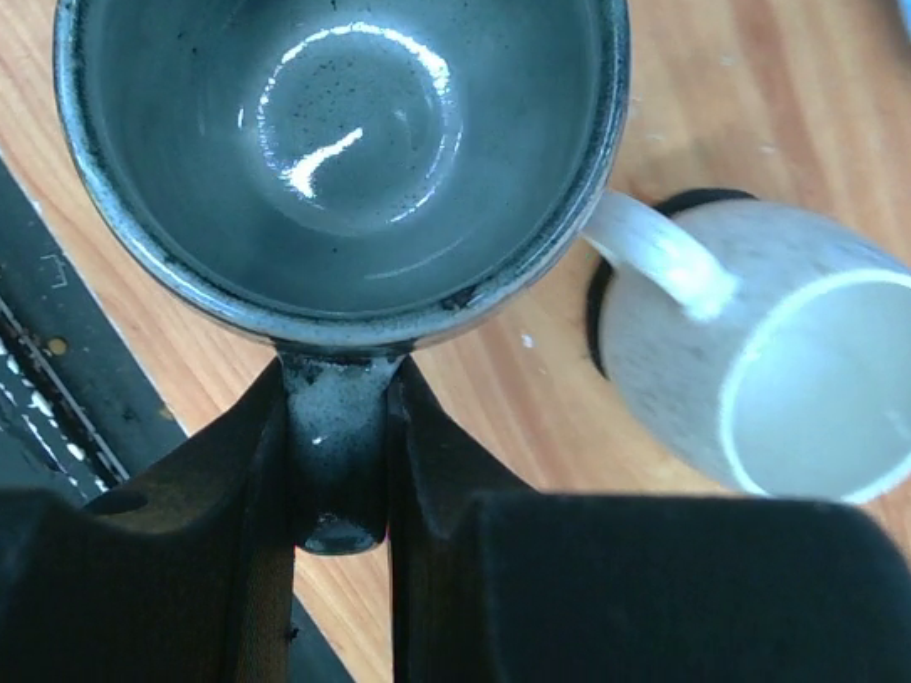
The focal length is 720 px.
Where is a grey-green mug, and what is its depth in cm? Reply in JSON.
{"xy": [341, 54], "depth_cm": 12.4}
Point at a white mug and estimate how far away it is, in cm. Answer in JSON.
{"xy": [786, 351], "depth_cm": 23.9}
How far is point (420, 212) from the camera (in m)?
0.123
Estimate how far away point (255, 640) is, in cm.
7.5
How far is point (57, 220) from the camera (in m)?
0.257
